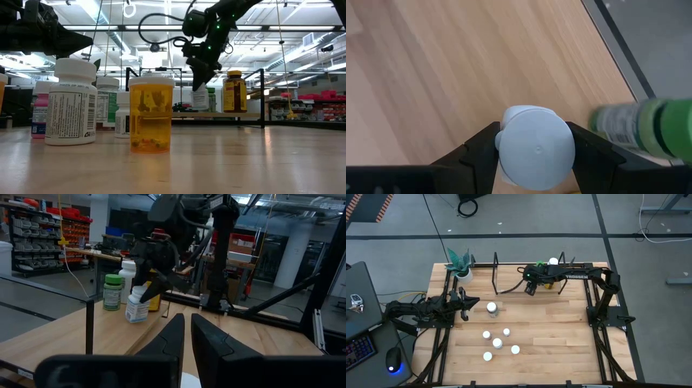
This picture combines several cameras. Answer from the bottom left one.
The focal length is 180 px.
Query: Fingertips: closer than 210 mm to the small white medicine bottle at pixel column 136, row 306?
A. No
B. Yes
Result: A. No
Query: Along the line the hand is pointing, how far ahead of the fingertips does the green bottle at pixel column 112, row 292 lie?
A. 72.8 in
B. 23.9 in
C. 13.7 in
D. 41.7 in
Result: C. 13.7 in
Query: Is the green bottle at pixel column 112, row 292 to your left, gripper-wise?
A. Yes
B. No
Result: A. Yes
